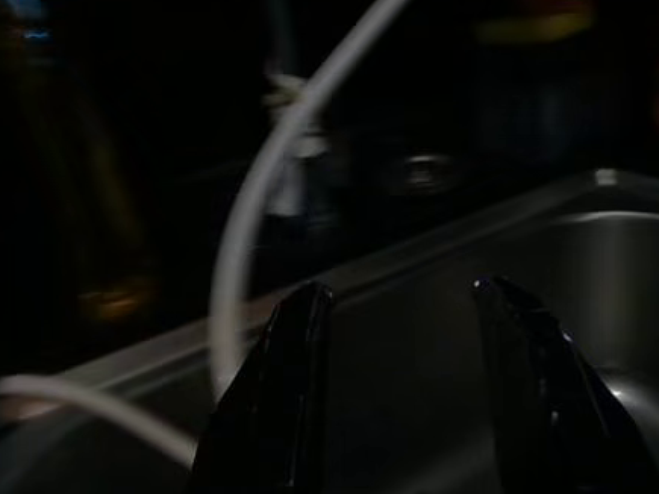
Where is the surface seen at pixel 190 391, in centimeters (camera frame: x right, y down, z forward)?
(-8.6, 8.9, 39.1)

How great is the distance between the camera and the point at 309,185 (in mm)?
440

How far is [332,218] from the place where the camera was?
0.47 metres

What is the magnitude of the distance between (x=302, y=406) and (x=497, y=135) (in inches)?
19.58

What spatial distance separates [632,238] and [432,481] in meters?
0.25

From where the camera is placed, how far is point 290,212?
43.7 cm

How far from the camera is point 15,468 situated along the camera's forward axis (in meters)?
0.33

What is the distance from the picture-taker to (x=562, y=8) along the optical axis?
47.5 centimetres

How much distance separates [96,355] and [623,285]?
39.6cm

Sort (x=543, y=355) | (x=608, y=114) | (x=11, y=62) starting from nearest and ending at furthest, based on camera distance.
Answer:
(x=543, y=355)
(x=11, y=62)
(x=608, y=114)

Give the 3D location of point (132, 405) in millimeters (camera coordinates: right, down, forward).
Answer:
(-115, 92, 370)

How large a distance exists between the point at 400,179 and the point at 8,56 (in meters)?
0.29

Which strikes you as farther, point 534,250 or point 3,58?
point 534,250

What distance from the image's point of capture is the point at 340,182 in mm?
437

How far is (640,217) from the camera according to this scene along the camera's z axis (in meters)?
0.47

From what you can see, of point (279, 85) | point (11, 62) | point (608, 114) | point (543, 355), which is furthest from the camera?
point (608, 114)

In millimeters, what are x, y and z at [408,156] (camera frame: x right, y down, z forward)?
(68, -78, 524)

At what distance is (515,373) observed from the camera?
0.09m

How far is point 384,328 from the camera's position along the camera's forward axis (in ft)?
1.48

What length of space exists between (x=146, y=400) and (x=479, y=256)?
0.26 m

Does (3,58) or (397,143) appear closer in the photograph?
(3,58)

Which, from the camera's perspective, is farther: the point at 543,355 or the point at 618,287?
the point at 618,287

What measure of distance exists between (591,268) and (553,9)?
212 millimetres
